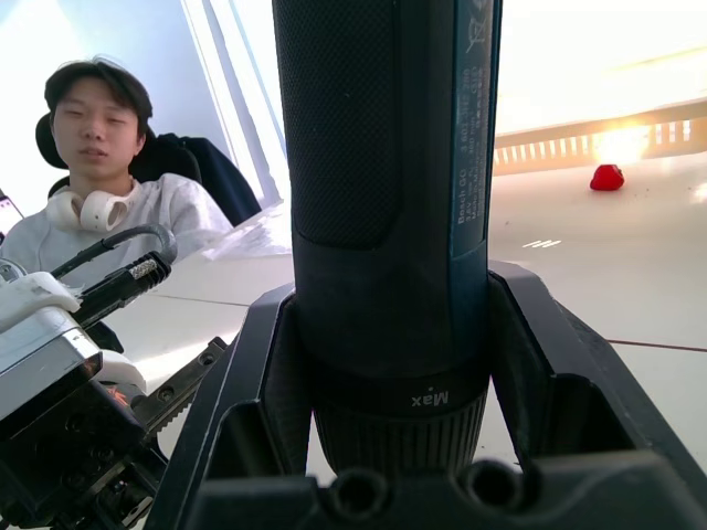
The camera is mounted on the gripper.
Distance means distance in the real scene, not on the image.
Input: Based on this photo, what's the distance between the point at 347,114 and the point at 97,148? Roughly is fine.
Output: approximately 0.98 meters
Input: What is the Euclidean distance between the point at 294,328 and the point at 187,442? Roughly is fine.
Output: approximately 0.03 meters
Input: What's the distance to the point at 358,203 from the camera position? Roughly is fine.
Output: approximately 0.07 meters
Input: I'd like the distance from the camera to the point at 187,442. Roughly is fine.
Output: approximately 0.06 meters
